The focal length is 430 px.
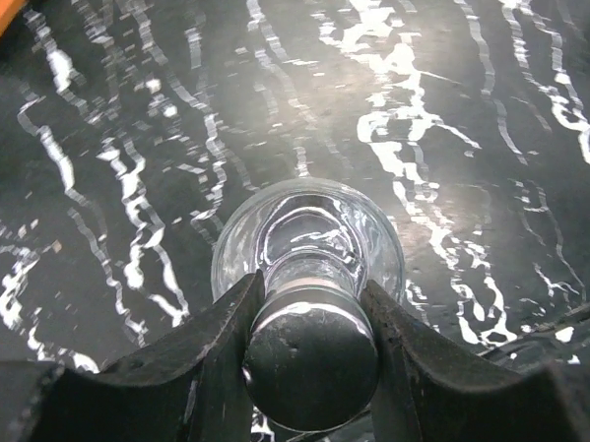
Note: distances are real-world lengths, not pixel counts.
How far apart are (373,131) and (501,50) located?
0.110 meters

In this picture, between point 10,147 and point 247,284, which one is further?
point 10,147

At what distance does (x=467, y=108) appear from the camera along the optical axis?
1.023 ft

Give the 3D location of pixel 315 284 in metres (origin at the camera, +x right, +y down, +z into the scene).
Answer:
(0.006, 0.018, 0.122)

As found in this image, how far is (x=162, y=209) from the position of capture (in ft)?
1.095

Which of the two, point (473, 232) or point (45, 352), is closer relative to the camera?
point (473, 232)

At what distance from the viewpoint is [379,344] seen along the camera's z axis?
10.4 cm

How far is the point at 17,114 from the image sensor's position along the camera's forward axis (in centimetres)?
32.7

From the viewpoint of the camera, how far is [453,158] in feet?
1.043

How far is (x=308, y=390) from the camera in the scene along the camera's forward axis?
10.3cm

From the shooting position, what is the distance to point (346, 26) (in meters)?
0.307

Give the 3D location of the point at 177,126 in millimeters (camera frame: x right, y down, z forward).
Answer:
(-87, -70, 324)

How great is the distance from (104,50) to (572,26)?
0.341 metres

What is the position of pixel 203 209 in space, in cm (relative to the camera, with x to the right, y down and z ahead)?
(-7.0, -0.9, 33.2)

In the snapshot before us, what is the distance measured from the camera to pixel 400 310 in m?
0.102

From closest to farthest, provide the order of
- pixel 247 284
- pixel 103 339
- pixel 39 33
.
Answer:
pixel 247 284 < pixel 39 33 < pixel 103 339

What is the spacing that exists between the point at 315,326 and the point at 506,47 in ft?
0.967

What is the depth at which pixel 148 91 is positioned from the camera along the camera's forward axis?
1.051 ft

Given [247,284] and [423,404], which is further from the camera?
[247,284]

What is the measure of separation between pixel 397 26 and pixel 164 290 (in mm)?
267

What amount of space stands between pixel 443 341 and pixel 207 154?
0.884 feet

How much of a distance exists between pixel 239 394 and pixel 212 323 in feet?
0.066

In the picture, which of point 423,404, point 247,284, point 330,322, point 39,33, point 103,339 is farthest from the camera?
point 103,339
